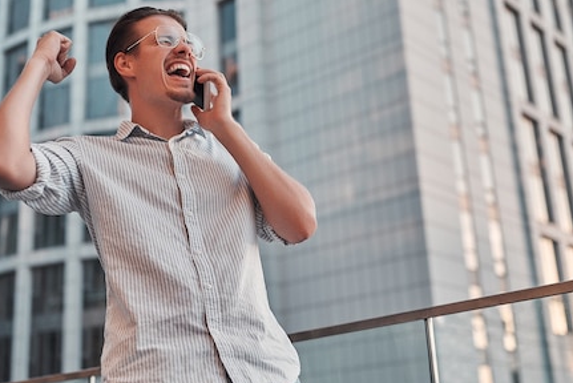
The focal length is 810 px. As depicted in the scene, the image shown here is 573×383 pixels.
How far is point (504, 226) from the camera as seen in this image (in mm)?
22392

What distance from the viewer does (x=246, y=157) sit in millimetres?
1590

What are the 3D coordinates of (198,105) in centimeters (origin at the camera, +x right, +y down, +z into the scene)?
(-19, -18, 174)

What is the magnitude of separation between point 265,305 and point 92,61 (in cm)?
2468

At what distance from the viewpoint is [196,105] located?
5.71ft

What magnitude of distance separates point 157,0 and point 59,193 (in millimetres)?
24826

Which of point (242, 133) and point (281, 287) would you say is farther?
point (281, 287)

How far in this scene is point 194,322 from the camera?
143 cm

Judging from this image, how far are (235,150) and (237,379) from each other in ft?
1.47

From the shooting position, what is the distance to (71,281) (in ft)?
76.6

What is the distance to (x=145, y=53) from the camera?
175 cm

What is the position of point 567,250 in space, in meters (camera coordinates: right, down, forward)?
(8.53, 1.79, 25.00)

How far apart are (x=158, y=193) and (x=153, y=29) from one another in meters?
0.41

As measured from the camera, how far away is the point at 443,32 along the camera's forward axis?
74.9ft

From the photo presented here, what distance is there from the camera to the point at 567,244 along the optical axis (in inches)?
986

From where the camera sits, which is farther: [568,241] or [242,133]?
[568,241]

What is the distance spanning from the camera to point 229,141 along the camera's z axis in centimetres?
160

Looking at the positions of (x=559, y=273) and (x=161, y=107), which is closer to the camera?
(x=161, y=107)

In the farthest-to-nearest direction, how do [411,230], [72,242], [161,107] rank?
[72,242], [411,230], [161,107]

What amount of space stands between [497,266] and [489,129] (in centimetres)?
404

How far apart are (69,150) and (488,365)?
17.5 ft

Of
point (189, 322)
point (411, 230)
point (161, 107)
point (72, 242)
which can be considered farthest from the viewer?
point (72, 242)

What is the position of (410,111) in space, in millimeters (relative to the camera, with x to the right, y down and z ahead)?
(3082, -2007, 20292)
